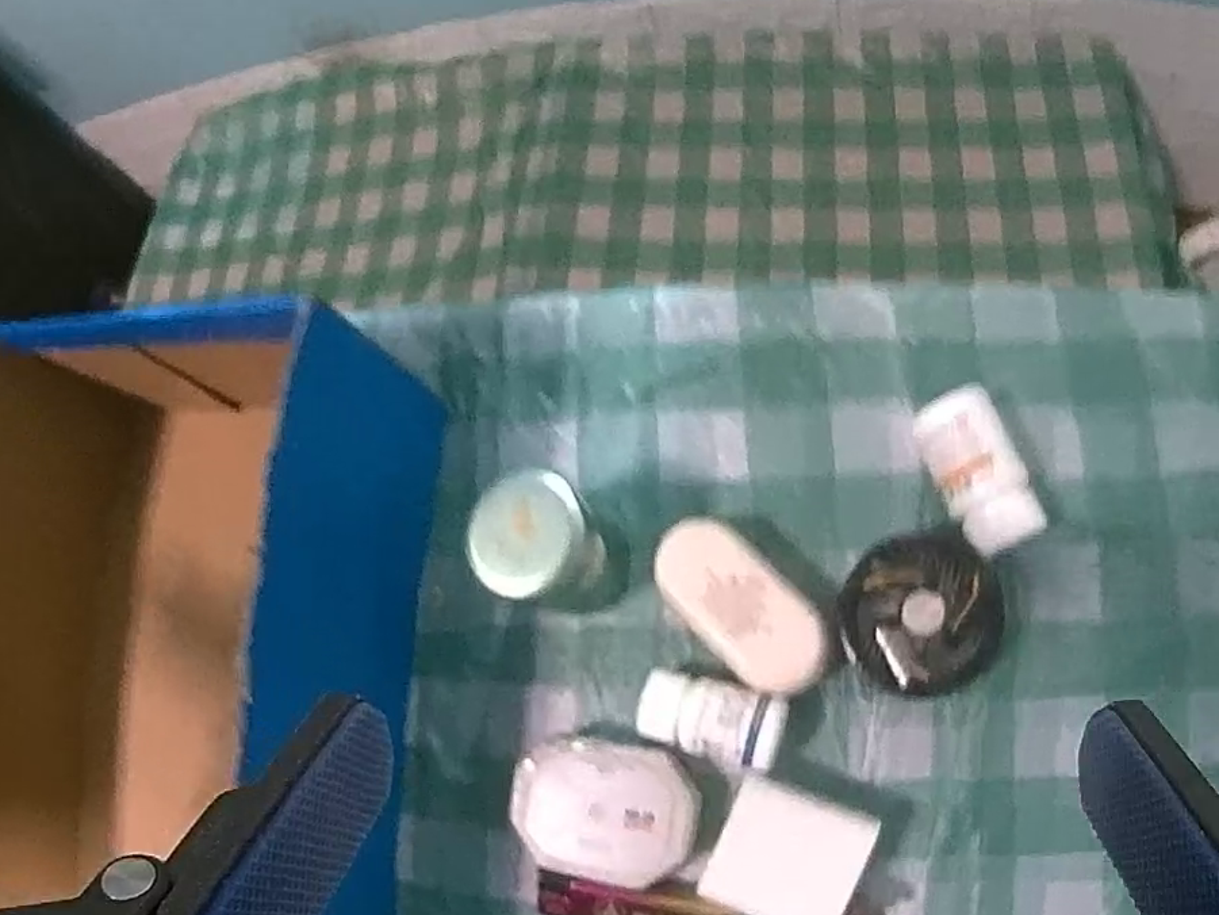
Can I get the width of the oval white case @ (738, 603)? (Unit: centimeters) 4
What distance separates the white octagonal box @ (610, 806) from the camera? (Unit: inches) 11
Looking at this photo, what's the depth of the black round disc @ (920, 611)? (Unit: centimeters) 28
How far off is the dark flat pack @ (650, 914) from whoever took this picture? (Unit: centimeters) 27
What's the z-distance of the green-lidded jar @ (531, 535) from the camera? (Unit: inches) 10
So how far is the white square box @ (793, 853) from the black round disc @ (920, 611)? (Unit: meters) 0.09
